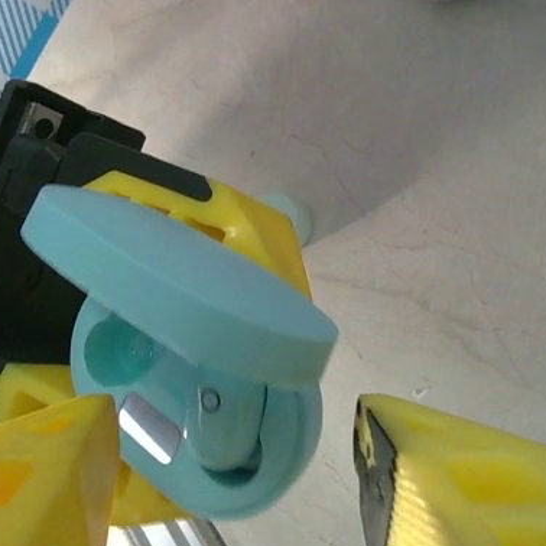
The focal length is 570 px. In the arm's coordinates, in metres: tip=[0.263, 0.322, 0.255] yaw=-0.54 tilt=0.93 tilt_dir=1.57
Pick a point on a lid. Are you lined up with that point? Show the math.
Lid: pixel (195, 295)
Where the gripper would land if lowered vertically: (267, 420)
Gap right in the picture ~ 0.009 m, ignoring height (the point only appears left of the landing spot because of the viewpoint)
Gap up in the picture ~ 0.018 m
Picture right, in the arm's axes = (cos(yaw), sin(yaw)) = (cos(-0.54), sin(-0.54)) = (0.858, -0.514)
Picture up, in the arm's axes = (-sin(yaw), cos(yaw)) = (0.514, 0.858)
Move = gap right * picture right + gap up * picture up = 0.009 * (0.858, -0.514) + 0.018 * (0.514, 0.858) = (0.017, 0.011) m
Goal = tip + move = (0.263, 0.322) + (0.017, 0.011) = (0.280, 0.333) m
Length of the move = sqrt(0.017**2 + 0.011**2) = 0.02025 m
Lined up (within 0.02 m)? 0.02025 >= 0.02, so no
